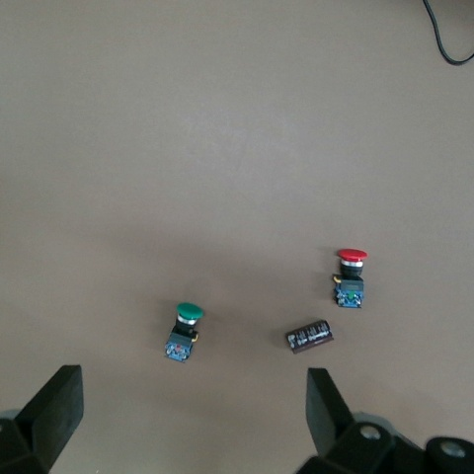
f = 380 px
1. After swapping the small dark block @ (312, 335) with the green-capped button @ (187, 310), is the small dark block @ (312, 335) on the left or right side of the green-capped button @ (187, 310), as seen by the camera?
left
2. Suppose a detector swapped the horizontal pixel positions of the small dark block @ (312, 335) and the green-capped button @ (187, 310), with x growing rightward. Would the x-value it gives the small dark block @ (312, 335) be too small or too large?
too small
